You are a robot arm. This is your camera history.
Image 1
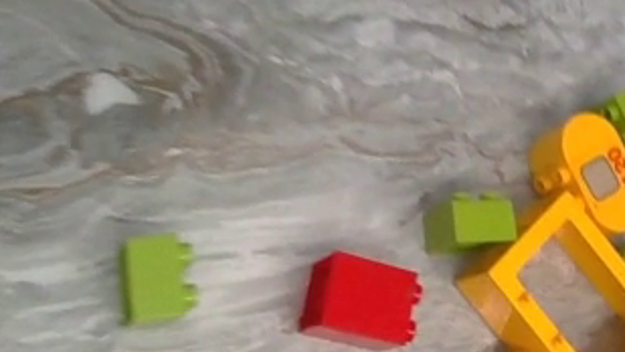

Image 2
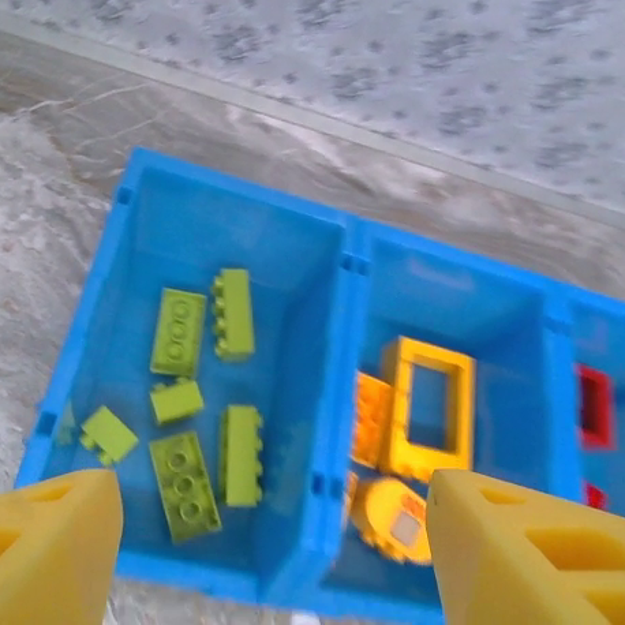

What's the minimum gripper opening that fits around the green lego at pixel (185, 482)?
approx. 3.1 cm
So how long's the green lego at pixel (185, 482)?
approx. 6.2 cm
